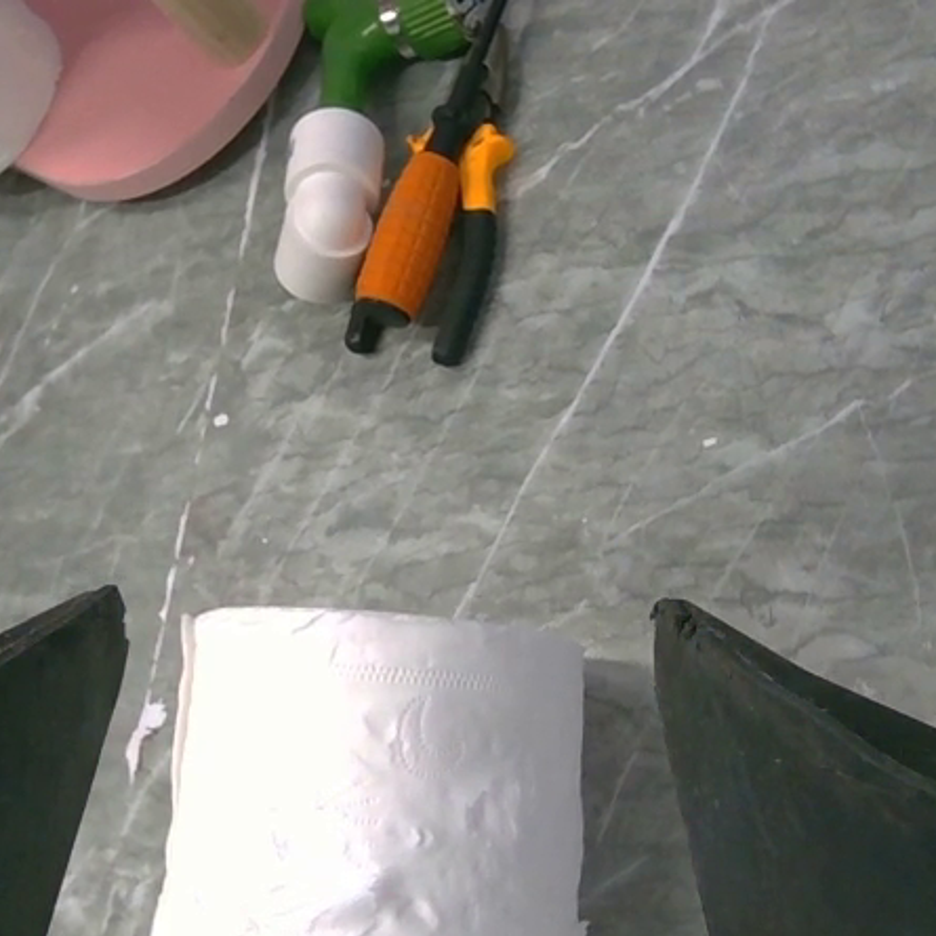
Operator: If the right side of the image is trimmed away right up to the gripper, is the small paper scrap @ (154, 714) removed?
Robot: no
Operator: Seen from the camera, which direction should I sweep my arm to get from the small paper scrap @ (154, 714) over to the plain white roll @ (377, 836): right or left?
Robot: right
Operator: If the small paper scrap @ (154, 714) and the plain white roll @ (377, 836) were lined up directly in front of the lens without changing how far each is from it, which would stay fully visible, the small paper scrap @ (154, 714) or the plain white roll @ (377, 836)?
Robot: the plain white roll
